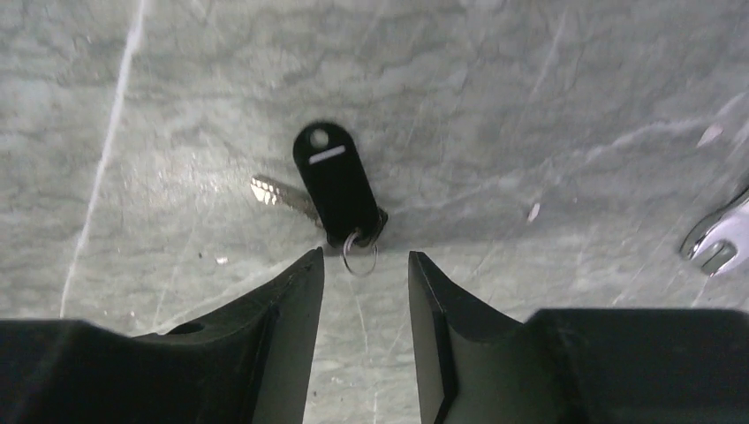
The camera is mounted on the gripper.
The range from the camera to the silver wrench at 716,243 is 0.179 meters.
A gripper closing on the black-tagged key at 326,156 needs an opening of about 0.022 meters.
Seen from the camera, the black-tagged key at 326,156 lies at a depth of 0.137 meters.
